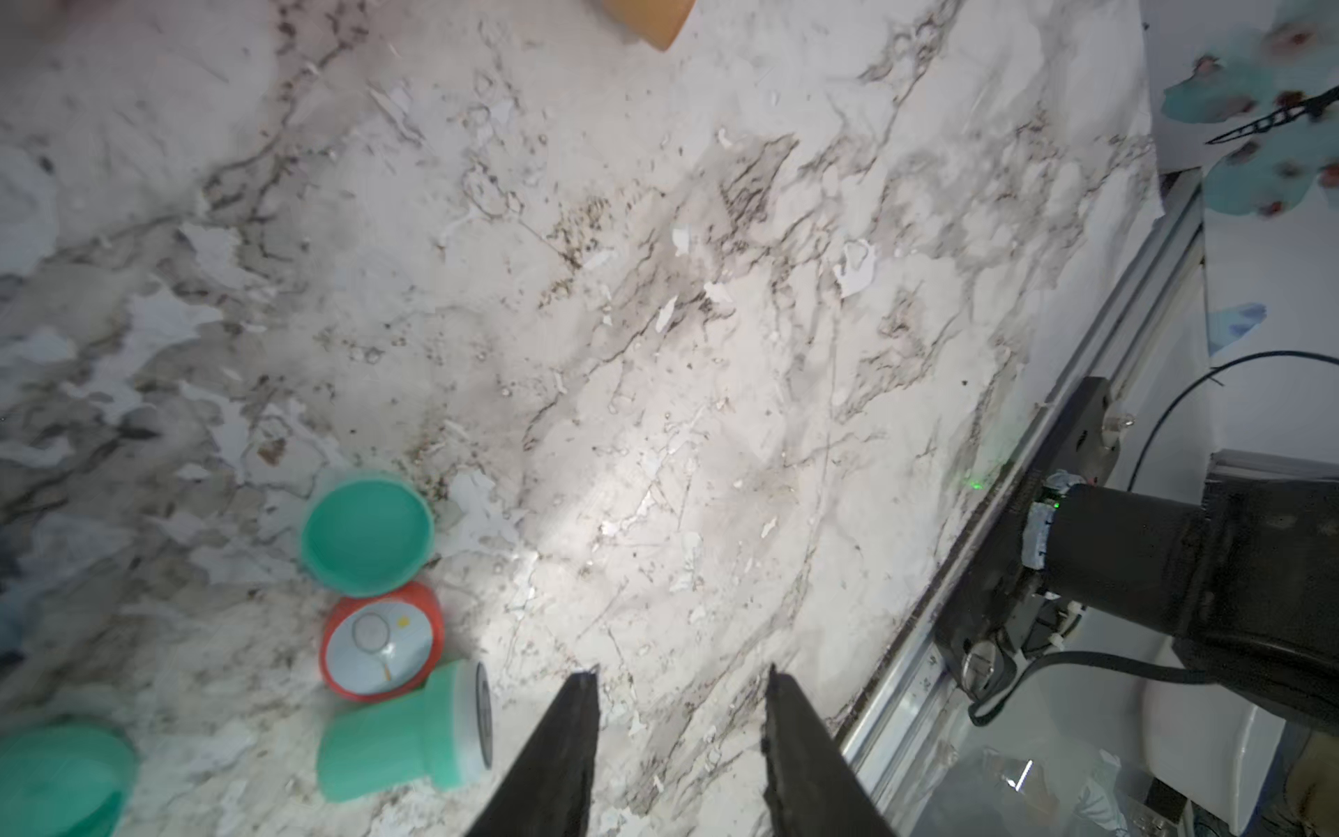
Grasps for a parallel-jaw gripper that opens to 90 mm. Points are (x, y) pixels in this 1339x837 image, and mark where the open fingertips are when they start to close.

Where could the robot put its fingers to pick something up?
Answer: [[339, 442], [402, 790]]

